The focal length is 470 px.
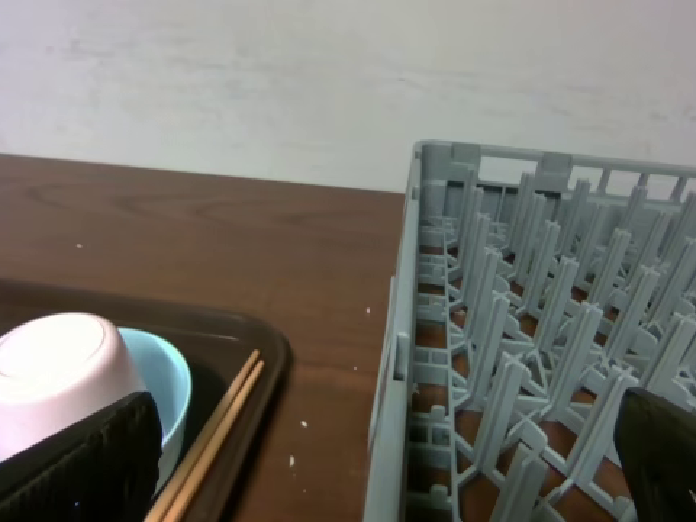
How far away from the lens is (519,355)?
1.106 feet

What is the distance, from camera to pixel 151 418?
0.096m

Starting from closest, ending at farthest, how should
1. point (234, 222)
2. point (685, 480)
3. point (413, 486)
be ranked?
1. point (685, 480)
2. point (413, 486)
3. point (234, 222)

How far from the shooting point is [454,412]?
0.959 ft

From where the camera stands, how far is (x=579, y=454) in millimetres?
256

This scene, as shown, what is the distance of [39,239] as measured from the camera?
1.567 ft

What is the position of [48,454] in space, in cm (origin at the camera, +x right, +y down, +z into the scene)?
(-4.3, 2.8, 7.0)

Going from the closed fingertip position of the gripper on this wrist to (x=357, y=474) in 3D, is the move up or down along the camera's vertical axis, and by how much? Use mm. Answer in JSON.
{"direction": "down", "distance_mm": 89}

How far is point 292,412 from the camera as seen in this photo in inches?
12.14

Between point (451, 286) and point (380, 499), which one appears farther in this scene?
point (451, 286)

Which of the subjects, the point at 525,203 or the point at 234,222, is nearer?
the point at 525,203

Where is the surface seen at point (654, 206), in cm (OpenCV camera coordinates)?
(29.0, -5.1, 42.5)

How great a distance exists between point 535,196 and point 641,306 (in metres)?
0.169

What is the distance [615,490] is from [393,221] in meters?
0.357

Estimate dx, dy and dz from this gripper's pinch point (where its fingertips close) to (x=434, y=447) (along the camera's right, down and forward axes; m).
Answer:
(0.044, 0.071, 0.170)

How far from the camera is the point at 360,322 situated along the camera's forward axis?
0.390 meters

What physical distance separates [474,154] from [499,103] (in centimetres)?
10.3

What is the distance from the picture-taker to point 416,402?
299 mm

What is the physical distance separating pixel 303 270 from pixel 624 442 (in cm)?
37.7

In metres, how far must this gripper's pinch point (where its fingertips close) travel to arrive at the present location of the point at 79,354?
0.179

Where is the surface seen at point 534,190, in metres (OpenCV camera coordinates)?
(0.194, -0.073, 0.476)

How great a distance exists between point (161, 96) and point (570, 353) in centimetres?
54.6

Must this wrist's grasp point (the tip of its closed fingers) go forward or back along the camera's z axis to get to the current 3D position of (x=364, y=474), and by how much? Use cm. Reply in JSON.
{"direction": "forward", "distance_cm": 17.8}

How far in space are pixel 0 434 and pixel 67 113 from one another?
529mm

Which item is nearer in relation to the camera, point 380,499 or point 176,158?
point 380,499

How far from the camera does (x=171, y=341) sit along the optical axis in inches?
14.12

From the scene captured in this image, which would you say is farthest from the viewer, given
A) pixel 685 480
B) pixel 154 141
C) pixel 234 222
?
pixel 154 141
